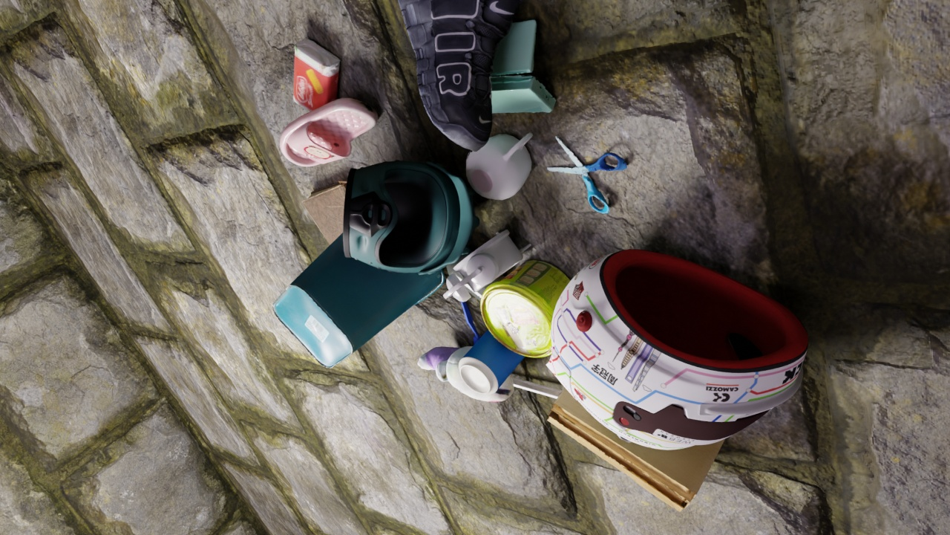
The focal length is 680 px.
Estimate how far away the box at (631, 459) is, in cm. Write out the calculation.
Edges: (553, 403), (706, 476)
Real size across the line of sight ≈ 26.9 cm
Size in the image = √((706 - 553)² + (476 - 403)²) = 170 px
Distance = focal length · real size / size in the image = 680 · 26.9 / 170 = 107.6 cm
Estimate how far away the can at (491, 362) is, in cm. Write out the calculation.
Edges: (503, 345), (469, 387)
Real size across the line of sight ≈ 9.3 cm
Size in the image = √((503 - 469)² + (387 - 345)²) = 54 px
Distance = focal length · real size / size in the image = 680 · 9.3 / 54 = 117.1 cm
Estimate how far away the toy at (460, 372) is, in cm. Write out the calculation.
Edges: (430, 349), (509, 396)
Real size across the line of sight ≈ 17.2 cm
Size in the image = √((509 - 430)² + (396 - 349)²) = 92 px
Distance = focal length · real size / size in the image = 680 · 17.2 / 92 = 127.1 cm
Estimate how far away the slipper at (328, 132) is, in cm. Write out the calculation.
Edges: (282, 155), (373, 112)
Real size across the line of sight ≈ 17.0 cm
Size in the image = √((373 - 282)² + (155 - 112)²) = 101 px
Distance = focal length · real size / size in the image = 680 · 17.0 / 101 = 114.5 cm
